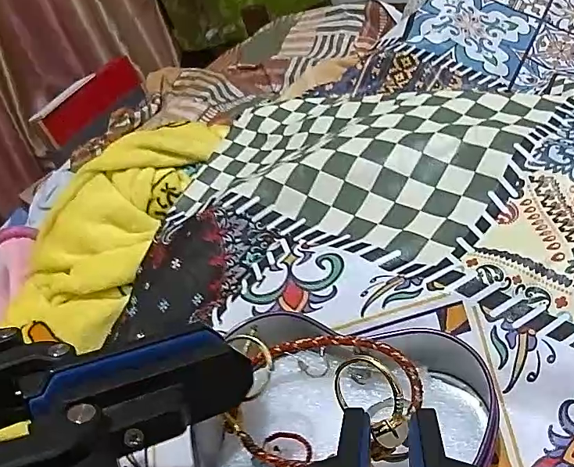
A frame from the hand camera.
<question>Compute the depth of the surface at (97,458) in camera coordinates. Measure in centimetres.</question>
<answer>around 9.0 centimetres</answer>
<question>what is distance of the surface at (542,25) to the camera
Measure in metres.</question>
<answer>around 0.439 metres</answer>
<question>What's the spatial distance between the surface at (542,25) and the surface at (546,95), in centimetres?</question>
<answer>around 27.2 centimetres</answer>
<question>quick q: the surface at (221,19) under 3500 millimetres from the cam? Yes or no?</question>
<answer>yes</answer>
